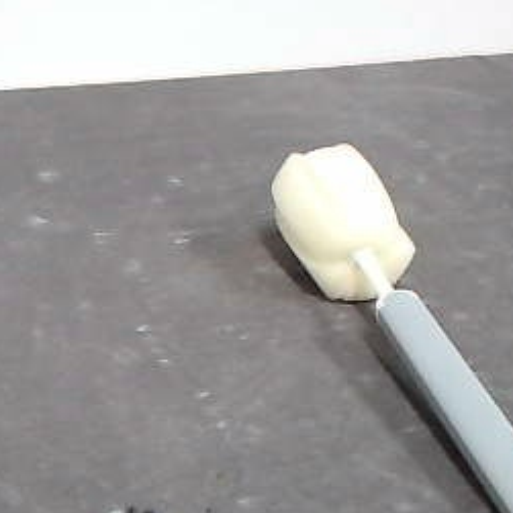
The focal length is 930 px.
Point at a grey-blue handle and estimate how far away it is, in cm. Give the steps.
Location: (501, 458)
Endpoints: (462, 452), (507, 419)
Apparent span = √((507 − 462)² + (452 − 419)²) = 56 px
Actual span ≈ 1.9 cm
Distance from the camera = focal length × actual span / apparent span = 930 × 1.9 / 56 = 31.6 cm
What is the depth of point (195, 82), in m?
0.780
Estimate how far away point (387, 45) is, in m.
0.820
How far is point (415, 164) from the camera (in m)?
0.612
